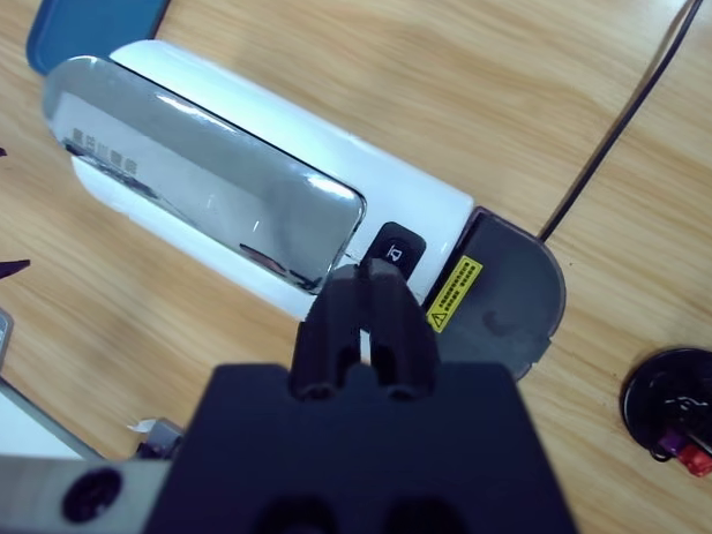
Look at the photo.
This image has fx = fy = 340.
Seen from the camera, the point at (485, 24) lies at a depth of 335 mm.
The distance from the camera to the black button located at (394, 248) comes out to 143 mm.
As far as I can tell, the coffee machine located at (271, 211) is 152 mm from the camera.
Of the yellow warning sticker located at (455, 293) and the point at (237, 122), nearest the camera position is the point at (237, 122).
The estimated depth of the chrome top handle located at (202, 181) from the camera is 157 mm.
